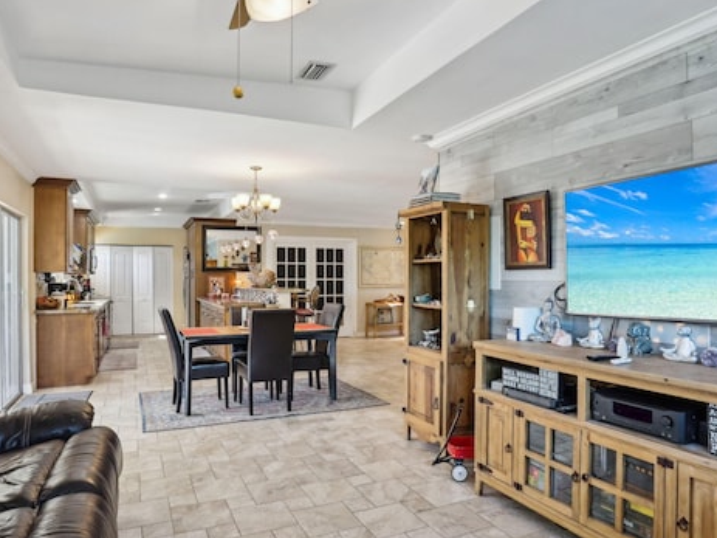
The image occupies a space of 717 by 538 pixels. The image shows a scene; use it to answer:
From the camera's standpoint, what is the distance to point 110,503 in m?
2.02

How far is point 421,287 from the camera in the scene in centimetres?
418

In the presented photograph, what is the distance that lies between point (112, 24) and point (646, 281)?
124 inches

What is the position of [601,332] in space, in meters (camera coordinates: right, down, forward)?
(1.30, 0.34, 2.85)

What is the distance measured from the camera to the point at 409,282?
161 inches

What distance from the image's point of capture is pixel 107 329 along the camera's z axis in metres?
9.64

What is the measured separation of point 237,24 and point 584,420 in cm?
237

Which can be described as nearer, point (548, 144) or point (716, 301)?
point (716, 301)

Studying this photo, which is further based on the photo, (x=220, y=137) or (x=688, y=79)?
(x=220, y=137)

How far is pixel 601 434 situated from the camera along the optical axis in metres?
2.33

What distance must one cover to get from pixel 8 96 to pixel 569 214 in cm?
357

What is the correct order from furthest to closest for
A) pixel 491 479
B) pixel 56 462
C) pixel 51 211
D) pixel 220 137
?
pixel 51 211, pixel 220 137, pixel 491 479, pixel 56 462

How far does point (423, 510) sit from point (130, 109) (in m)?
3.24

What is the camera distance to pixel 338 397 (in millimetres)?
5598

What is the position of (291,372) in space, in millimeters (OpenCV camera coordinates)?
(-629, 984, 5092)

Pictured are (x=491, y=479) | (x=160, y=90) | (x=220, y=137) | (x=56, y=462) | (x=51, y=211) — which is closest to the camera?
(x=56, y=462)

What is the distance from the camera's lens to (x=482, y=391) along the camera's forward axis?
3104 millimetres

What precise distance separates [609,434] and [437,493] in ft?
3.98

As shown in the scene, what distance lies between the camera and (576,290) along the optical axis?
300 centimetres

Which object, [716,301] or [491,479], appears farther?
[491,479]

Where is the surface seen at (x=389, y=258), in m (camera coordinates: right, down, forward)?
(0.68, -0.24, 11.72)

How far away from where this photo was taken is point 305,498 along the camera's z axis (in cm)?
309

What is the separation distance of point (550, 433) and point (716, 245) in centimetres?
113
